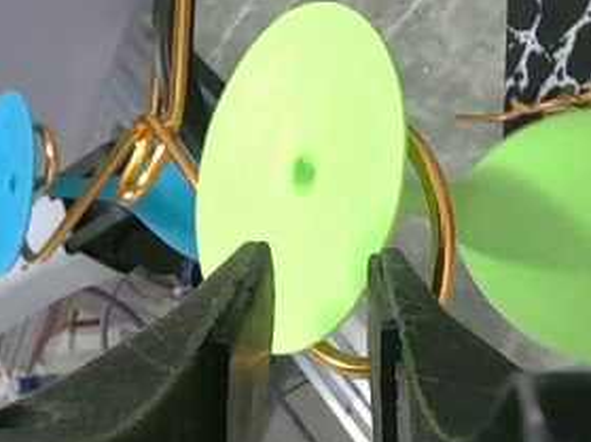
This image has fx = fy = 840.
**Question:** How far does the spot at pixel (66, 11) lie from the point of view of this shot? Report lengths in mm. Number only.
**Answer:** 819

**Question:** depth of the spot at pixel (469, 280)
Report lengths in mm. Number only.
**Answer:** 515

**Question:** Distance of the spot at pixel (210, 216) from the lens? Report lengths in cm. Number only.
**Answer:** 20

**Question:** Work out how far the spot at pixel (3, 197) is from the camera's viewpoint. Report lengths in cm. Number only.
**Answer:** 35

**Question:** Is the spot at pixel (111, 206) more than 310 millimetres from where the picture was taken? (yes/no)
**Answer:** yes

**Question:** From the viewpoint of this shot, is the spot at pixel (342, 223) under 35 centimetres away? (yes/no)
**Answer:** yes

